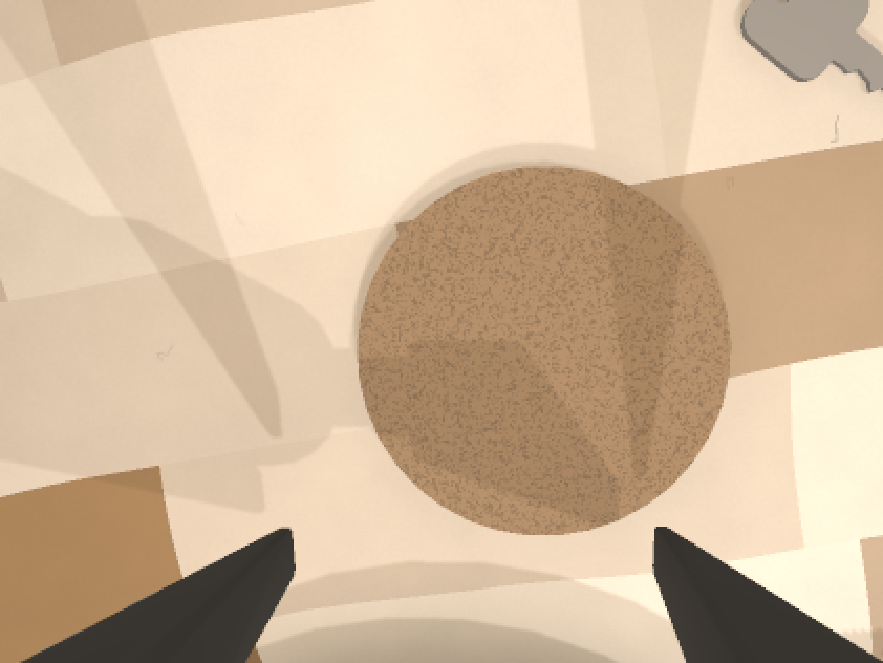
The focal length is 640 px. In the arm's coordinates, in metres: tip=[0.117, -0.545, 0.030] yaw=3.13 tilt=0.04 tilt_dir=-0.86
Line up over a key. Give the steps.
Key: at (819, 26)
Where the gripper would land: (479, 518)
Gap right in the picture ≈ 0.084 m
Gap up in the picture ≈ 0.126 m
Picture right, in the arm's axes = (cos(yaw), sin(yaw)) = (cos(3.13), sin(3.13)) = (-1.000, 0.012)
Picture up, in the arm's axes = (-sin(yaw), cos(yaw)) = (-0.012, -1.000)
Move = gap right × picture right + gap up × picture up = 0.084 × (-1.000, 0.012) + 0.126 × (-0.012, -1.000) = (-0.086, -0.125) m
New position = tip + move = (0.117, -0.545) + (-0.086, -0.125) = (0.031, -0.670) m
Distance to move = √((-0.086)² + (-0.125)²) = 0.152 m
Lined up already (within 0.02 m)? 0.152 ≥ 0.02, so no
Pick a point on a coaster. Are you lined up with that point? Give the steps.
Coaster: at (544, 351)
Where the gripper would land: (479, 518)
Gap right in the picture ≈ 0.017 m
Gap up in the picture ≈ 0.048 m
Picture right, in the arm's axes = (cos(yaw), sin(yaw)) = (cos(3.13), sin(3.13)) = (-1.000, 0.012)
Picture up, in the arm's axes = (-sin(yaw), cos(yaw)) = (-0.012, -1.000)
Move = gap right × picture right + gap up × picture up = 0.017 × (-1.000, 0.012) + 0.048 × (-0.012, -1.000) = (-0.018, -0.048) m
New position = tip + move = (0.117, -0.545) + (-0.018, -0.048) = (0.099, -0.593) m
Distance to move = √((-0.018)² + (-0.048)²) = 0.051 m
Lined up (within 0.02 m)? 0.051 ≥ 0.02, so no
